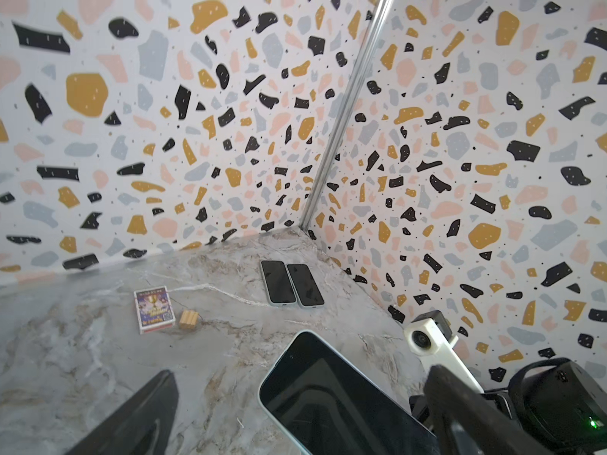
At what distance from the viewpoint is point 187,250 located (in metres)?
0.685

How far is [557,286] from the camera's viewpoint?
0.547 metres

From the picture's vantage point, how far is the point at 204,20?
470mm

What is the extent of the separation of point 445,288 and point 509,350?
0.603ft

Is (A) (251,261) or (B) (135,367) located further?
(A) (251,261)

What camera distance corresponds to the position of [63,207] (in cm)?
46.9

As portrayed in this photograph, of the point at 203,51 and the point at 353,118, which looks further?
the point at 353,118

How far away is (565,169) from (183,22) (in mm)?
772

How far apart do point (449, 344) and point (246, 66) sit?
596 mm

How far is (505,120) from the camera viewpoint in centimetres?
58.4

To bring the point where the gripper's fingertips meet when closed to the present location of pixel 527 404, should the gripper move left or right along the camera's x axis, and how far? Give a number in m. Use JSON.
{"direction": "right", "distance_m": 0.240}

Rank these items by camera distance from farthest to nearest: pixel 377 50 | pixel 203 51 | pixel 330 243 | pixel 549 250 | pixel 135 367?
pixel 330 243, pixel 377 50, pixel 549 250, pixel 203 51, pixel 135 367

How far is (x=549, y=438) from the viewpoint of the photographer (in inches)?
9.80

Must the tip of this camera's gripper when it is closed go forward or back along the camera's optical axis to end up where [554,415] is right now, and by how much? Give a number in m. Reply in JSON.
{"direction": "forward", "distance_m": 0.156}

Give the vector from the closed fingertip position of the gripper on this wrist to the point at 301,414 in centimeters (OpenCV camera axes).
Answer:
(0.1, 8.9, 11.1)

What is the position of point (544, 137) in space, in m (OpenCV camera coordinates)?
(0.500, -0.174, 0.546)

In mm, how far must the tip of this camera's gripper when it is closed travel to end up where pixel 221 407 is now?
419

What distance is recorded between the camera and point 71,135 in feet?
1.399

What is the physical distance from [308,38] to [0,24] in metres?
0.517

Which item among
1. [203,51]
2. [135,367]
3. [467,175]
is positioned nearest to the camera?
[135,367]

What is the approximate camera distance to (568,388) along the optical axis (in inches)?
9.77

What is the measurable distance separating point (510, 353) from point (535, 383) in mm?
437

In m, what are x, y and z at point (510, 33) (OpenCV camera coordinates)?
(0.436, -0.380, 0.565)

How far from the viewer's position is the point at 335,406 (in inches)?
8.19

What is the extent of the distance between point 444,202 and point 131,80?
2.385 feet

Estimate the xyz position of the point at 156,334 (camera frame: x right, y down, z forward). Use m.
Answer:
(-0.281, 0.190, 0.473)
